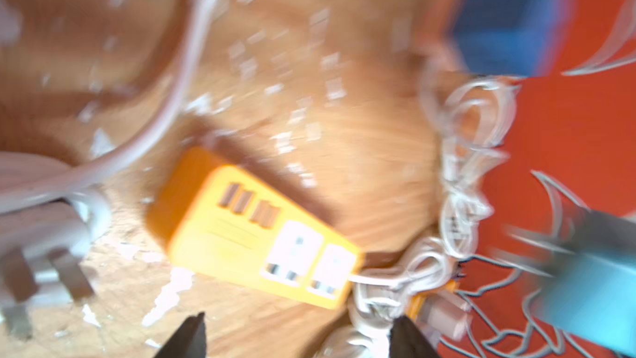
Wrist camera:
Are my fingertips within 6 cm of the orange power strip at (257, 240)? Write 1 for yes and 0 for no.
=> 0
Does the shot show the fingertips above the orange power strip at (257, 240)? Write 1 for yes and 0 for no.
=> 0
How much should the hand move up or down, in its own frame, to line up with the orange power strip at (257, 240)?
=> down by 2.8 cm
